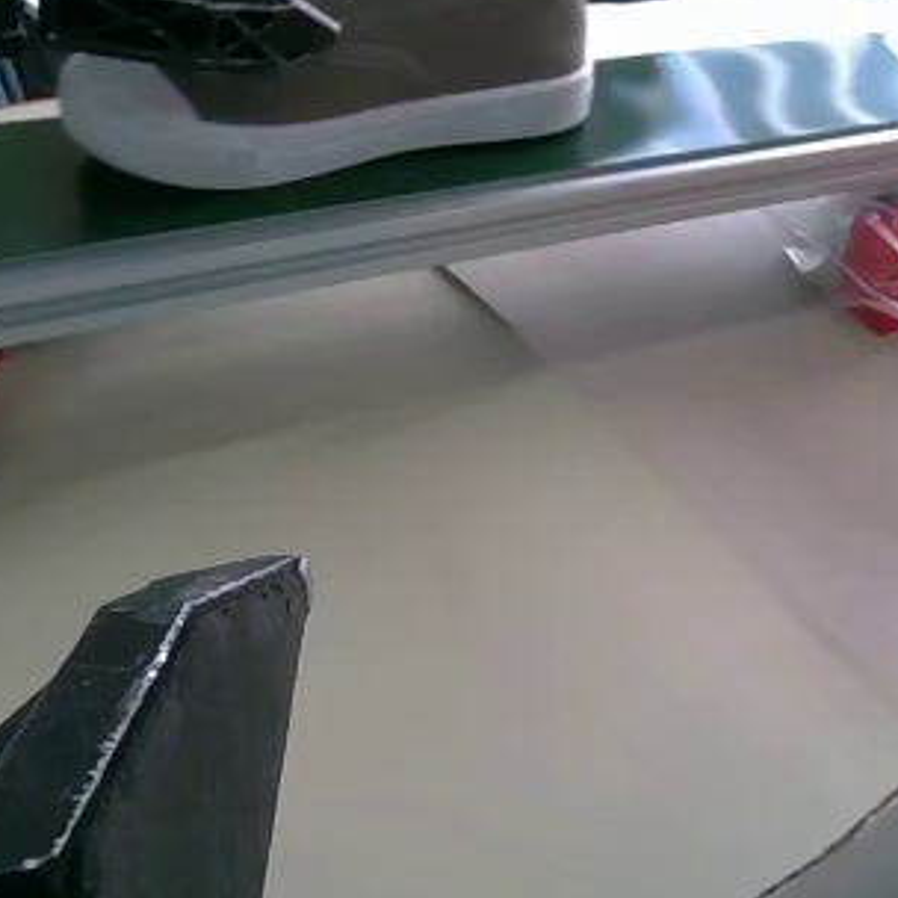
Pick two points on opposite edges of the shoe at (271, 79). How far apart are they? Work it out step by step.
True size: about 15.9 cm
Edge pixels: (63, 123), (587, 14)
Size in the image = sqrt((587 - 63)^2 + (123 - 14)^2) = 535 px
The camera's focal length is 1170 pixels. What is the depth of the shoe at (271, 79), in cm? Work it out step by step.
Distance = focal length * true size / size in the image = 1170 * 15.9 / 535 = 34.8 cm
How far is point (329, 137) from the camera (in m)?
0.33
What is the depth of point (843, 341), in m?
0.44
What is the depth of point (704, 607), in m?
0.33
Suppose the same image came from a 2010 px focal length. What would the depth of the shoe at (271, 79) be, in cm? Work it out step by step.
Distance = focal length * true size / size in the image = 2010 * 15.9 / 535 = 59.7 cm
